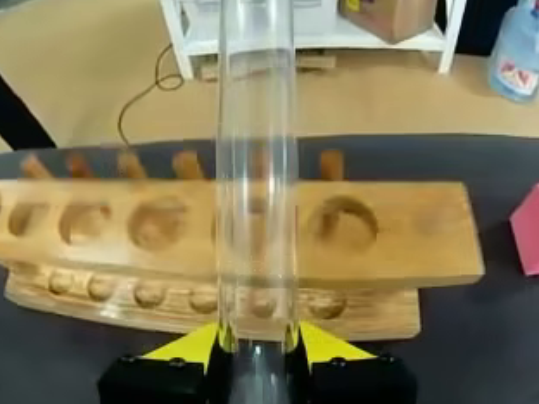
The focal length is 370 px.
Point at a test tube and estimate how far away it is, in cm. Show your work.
Pixel: (256, 145)
Edge pixels: (218, 273), (296, 273)
Apparent size = 296 − 218 = 78 px
Physical size ≈ 2.1 cm
Depth = focal length × physical size / apparent size = 370 × 2.1 / 78 = 10.0 cm
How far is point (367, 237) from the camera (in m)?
0.110
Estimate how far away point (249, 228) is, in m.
0.096
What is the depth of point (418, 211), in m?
0.111
